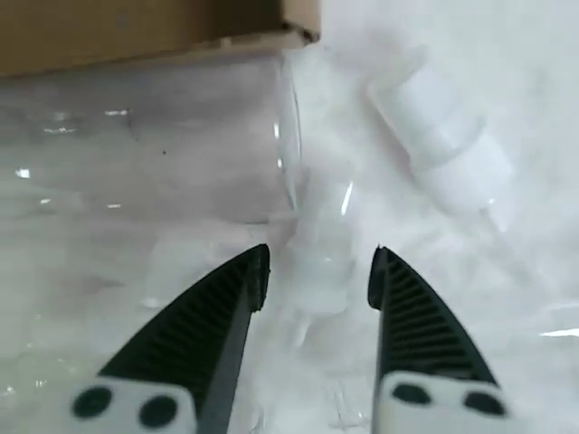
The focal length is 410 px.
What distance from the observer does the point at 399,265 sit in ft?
0.40

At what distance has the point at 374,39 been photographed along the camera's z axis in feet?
0.40

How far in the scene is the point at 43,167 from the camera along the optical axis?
0.14 meters

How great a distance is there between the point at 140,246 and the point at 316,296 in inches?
2.53

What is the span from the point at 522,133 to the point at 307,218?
7.3 centimetres

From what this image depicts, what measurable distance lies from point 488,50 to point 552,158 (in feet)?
0.13

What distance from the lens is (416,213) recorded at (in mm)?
138

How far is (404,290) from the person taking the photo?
4.34 inches

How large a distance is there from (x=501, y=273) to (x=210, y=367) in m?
0.11

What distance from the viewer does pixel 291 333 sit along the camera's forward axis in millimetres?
153

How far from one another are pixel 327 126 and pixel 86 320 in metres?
0.12

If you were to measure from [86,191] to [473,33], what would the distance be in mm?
132

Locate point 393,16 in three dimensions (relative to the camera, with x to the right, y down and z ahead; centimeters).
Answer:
(2.8, -5.8, 11.9)

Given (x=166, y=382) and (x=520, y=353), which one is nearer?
(x=166, y=382)

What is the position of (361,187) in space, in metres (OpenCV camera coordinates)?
(0.021, -0.010, 0.136)

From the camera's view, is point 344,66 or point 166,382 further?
point 344,66

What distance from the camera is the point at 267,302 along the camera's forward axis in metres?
0.15

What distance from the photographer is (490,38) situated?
12.1 centimetres

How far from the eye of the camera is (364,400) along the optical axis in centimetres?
16.2

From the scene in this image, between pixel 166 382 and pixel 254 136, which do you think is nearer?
pixel 166 382

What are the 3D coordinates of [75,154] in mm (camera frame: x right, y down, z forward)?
(-73, -21, 134)
